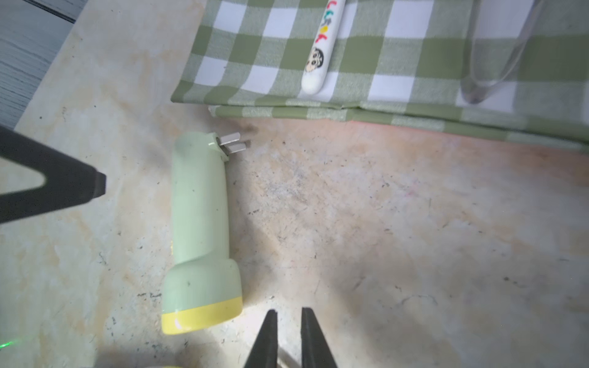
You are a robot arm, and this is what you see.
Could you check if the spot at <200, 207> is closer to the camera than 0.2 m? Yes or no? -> yes
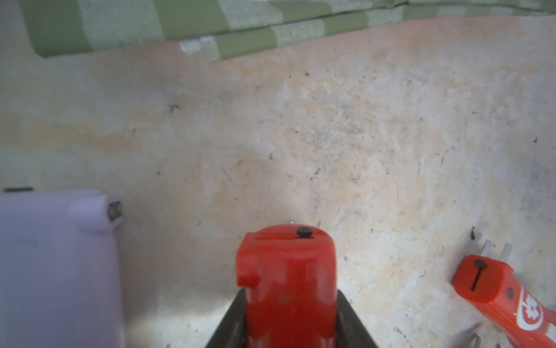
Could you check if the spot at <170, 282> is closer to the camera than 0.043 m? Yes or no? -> no
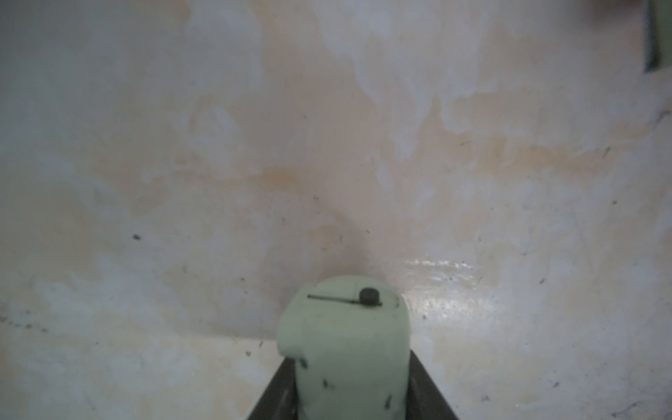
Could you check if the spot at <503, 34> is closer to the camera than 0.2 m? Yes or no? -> yes
